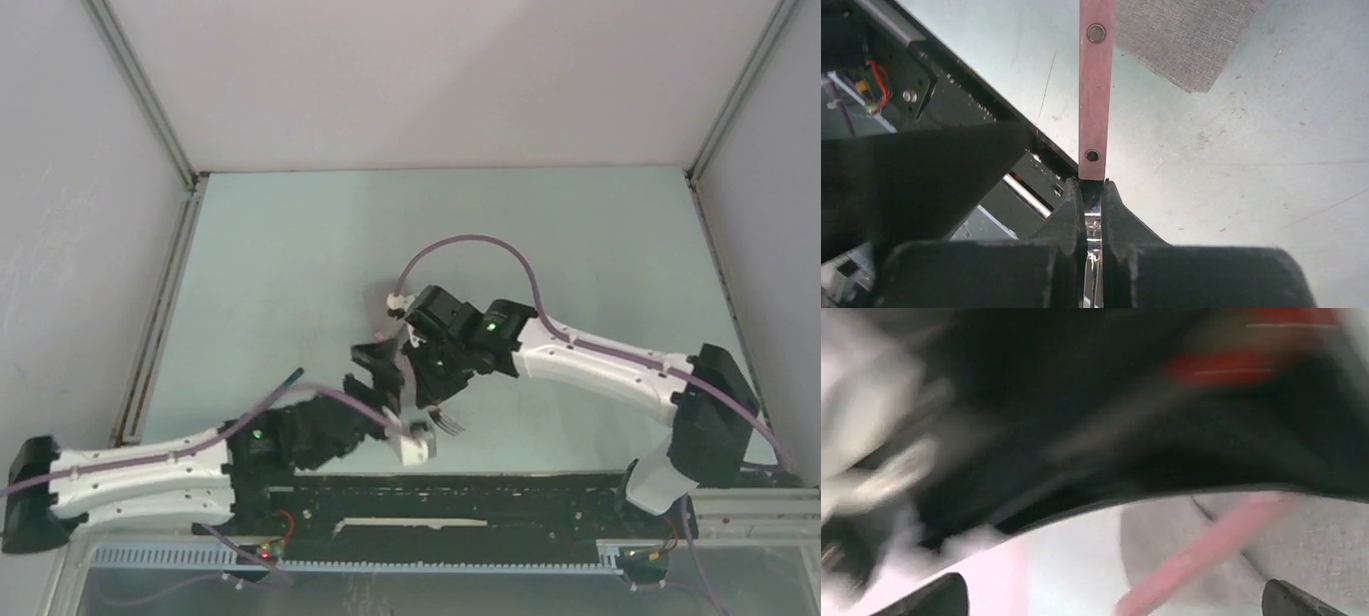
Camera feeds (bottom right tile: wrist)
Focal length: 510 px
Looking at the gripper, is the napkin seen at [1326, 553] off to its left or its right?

right

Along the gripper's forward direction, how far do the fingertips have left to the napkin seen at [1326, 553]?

around 88 millimetres

